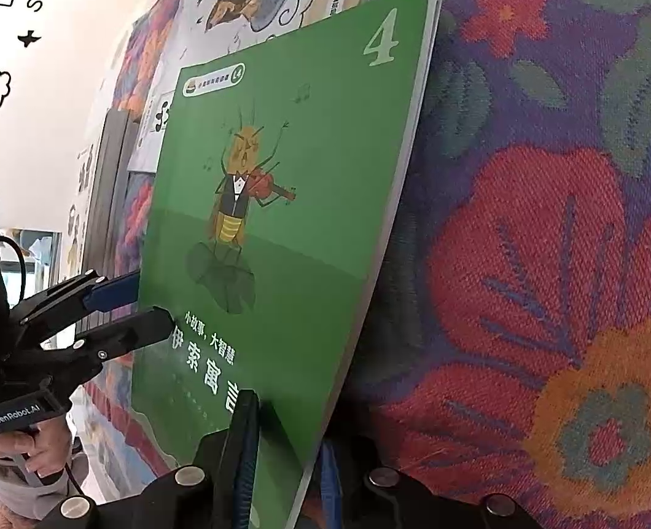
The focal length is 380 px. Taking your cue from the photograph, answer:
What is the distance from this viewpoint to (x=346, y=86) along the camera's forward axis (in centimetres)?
11.3

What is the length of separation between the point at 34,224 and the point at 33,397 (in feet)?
5.149

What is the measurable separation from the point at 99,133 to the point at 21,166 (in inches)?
54.25

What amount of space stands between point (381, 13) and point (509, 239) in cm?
8.3

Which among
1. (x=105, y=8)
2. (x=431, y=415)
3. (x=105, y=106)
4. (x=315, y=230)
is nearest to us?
(x=431, y=415)

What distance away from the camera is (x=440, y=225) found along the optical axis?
0.096 metres

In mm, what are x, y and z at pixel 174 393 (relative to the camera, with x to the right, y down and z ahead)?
(-80, 68, 183)

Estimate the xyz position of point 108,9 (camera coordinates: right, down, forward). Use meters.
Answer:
(-0.938, -1.221, 1.240)

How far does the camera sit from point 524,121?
3.15 inches

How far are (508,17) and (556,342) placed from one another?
0.087 meters

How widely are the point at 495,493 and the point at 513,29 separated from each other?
117 millimetres

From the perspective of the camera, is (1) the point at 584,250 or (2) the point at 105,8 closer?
(1) the point at 584,250

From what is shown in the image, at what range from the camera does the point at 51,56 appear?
1.132 metres

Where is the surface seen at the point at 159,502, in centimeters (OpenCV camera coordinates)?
(-3.3, 4.7, 6.0)

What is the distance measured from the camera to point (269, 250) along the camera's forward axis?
5.24 inches

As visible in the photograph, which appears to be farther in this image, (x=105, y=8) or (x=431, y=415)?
(x=105, y=8)

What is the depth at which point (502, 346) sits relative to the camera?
0.264 ft

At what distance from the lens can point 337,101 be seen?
0.116 metres

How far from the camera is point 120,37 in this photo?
22.75 inches

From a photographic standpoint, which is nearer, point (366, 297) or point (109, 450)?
point (366, 297)

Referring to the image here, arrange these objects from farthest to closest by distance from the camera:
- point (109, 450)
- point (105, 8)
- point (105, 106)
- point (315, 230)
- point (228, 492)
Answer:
point (105, 8) → point (105, 106) → point (109, 450) → point (315, 230) → point (228, 492)

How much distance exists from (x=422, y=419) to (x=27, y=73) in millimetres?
1823

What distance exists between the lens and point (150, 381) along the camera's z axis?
21.1cm
